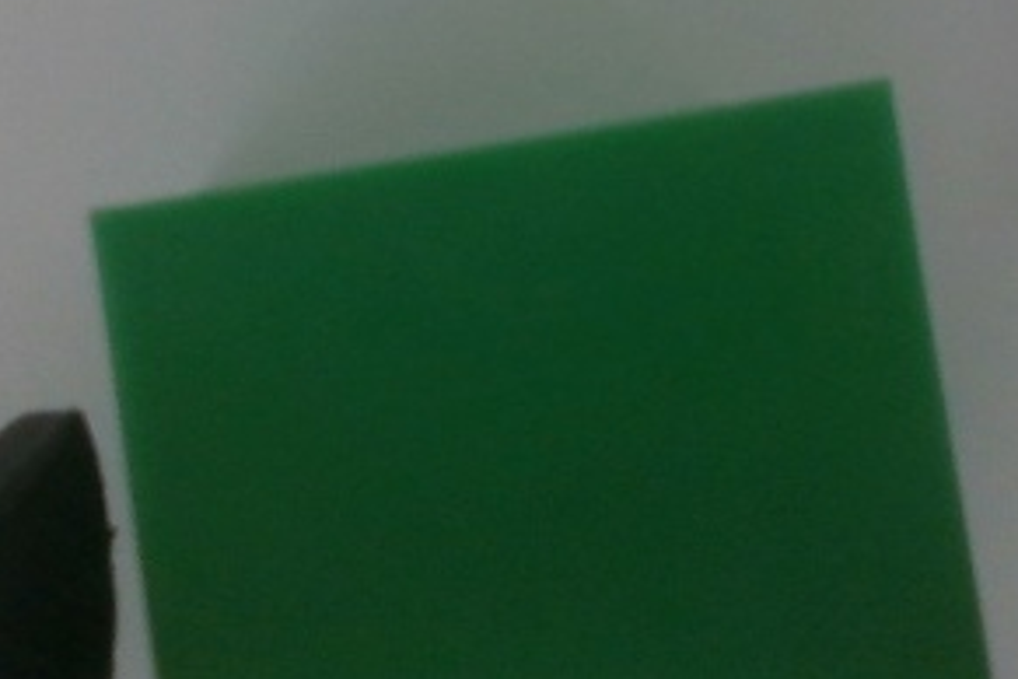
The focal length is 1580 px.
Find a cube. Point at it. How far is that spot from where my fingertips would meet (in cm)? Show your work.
Where the fingertips would meet: pixel (619, 500), depth: about 11.9 cm
Cube: pixel (536, 428), depth: about 10.5 cm
Forward = object depth - fingertip depth = 10.5 - 11.9 = -1.4 cm
Right of the fingertips: about -0.6 cm
Down from the fingertips: about -0.8 cm
Total distance = sqrt(forward^2 + right^2 + down^2) = sqrt((-1.4)^2 + (-0.6)^2 + (-0.8)^2) = 1.7 cm
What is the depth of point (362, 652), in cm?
10.4
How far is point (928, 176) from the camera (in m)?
0.159
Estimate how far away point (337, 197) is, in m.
0.105
